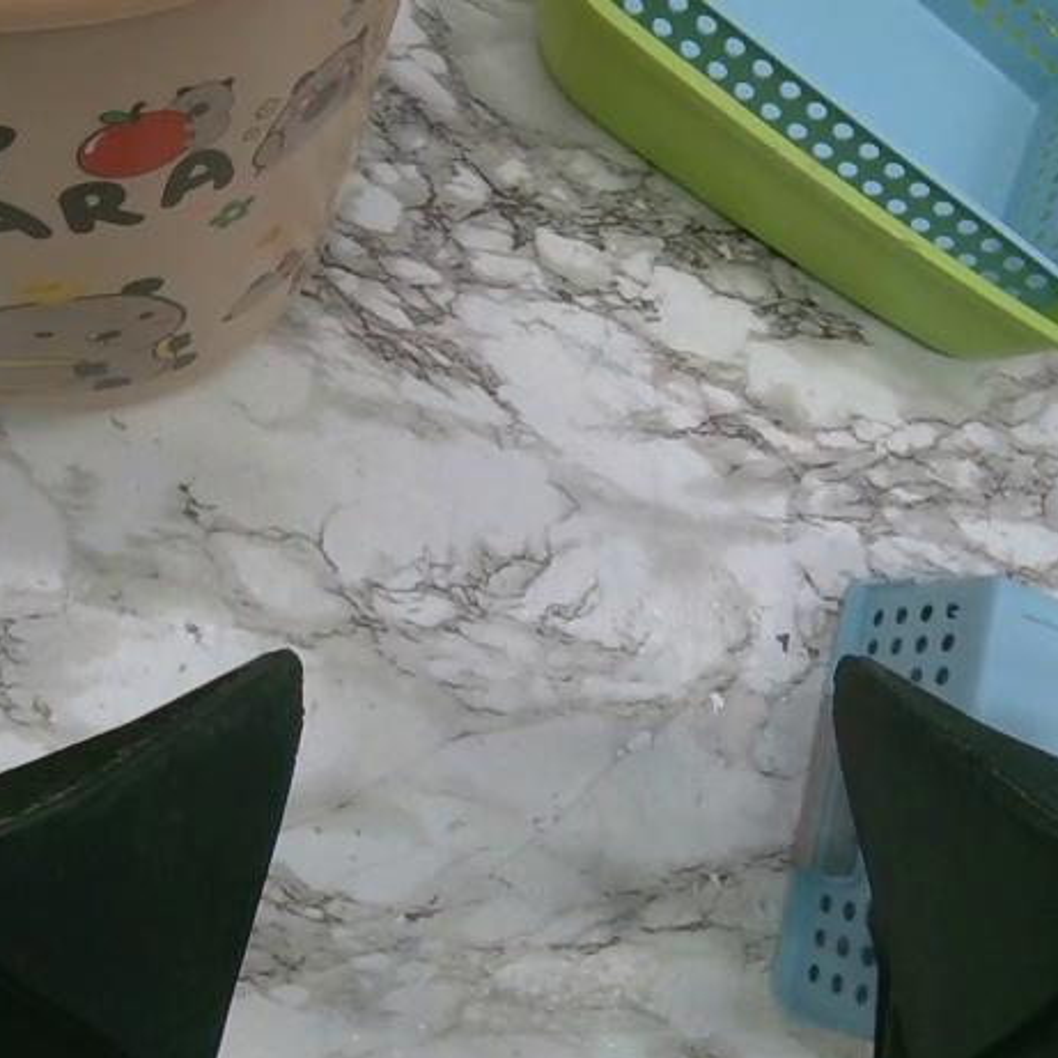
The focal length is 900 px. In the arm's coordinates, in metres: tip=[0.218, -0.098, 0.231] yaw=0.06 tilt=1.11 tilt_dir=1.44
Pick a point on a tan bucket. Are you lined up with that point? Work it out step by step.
Tan bucket: pixel (102, 177)
Going straight down, the gripper lands at: (379, 716)
Error right in the picture ≈ -0.085 m
Error up in the picture ≈ 0.100 m
Picture right, in the arm's axes = (cos(yaw), sin(yaw)) = (cos(0.06), sin(0.06)) = (0.998, 0.060)
Picture up, in the arm's axes = (-sin(yaw), cos(yaw)) = (-0.060, 0.998)
Move = error right × picture right + error up × picture up = -0.085 × (0.998, 0.060) + 0.100 × (-0.060, 0.998) = (-0.091, 0.095) m
New position = tip + move = (0.218, -0.098) + (-0.091, 0.095) = (0.127, -0.003) m
Distance to move = √((-0.091)² + 0.095²) = 0.132 m
Lined up (within 0.02 m)? 0.132 ≥ 0.02, so no
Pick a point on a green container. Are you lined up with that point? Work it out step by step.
Green container: pixel (623, 74)
Going straight down, the gripper lands at: (379, 716)
Error right in the picture ≈ 0.078 m
Error up in the picture ≈ 0.268 m
Picture right, in the arm's axes = (cos(yaw), sin(yaw)) = (cos(0.06), sin(0.06)) = (0.998, 0.060)
Picture up, in the arm's axes = (-sin(yaw), cos(yaw)) = (-0.060, 0.998)
Move = error right × picture right + error up × picture up = 0.078 × (0.998, 0.060) + 0.268 × (-0.060, 0.998) = (0.062, 0.272) m
New position = tip + move = (0.218, -0.098) + (0.062, 0.272) = (0.280, 0.174) m
Distance to move = √(0.062² + 0.272²) = 0.279 m
Lined up (within 0.02 m)? 0.279 ≥ 0.02, so no
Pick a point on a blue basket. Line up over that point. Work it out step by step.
Blue basket: pixel (1004, 652)
Going straight down, the gripper lands at: (379, 716)
Error right in the picture ≈ 0.230 m
Error up in the picture ≈ 0.026 m
Picture right, in the arm's axes = (cos(yaw), sin(yaw)) = (cos(0.06), sin(0.06)) = (0.998, 0.060)
Picture up, in the arm's axes = (-sin(yaw), cos(yaw)) = (-0.060, 0.998)
Move = error right × picture right + error up × picture up = 0.230 × (0.998, 0.060) + 0.026 × (-0.060, 0.998) = (0.228, 0.040) m
New position = tip + move = (0.218, -0.098) + (0.228, 0.040) = (0.446, -0.058) m
Distance to move = √(0.228² + 0.040²) = 0.231 m
Lined up before moving (within 0.02 m)? 0.231 ≥ 0.02, so no
